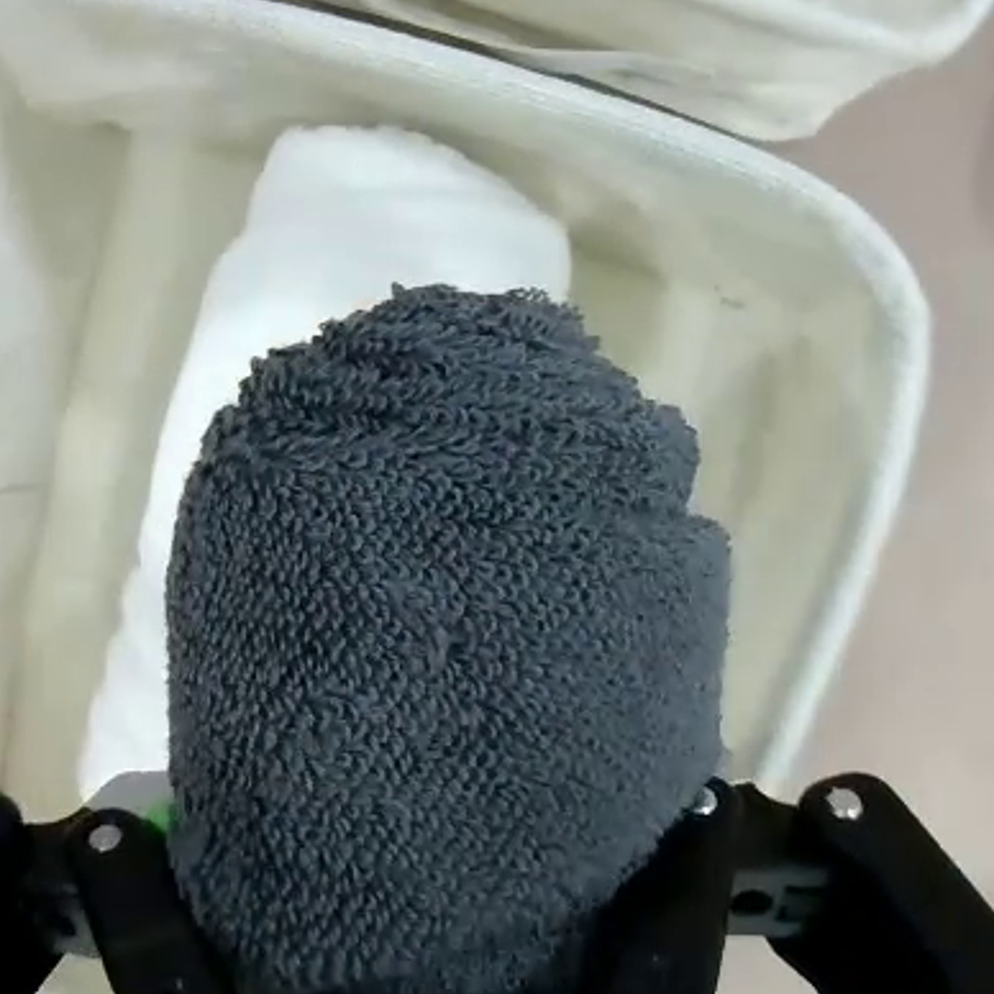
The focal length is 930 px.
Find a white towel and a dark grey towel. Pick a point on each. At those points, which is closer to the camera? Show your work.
White towel: at (362, 213), depth: about 21.5 cm
Dark grey towel: at (447, 585), depth: about 9.3 cm
Depths: 9.3 < 21.5
Closer to the camera: dark grey towel
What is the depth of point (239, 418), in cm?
10.4
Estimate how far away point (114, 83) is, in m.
0.204
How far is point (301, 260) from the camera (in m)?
0.218
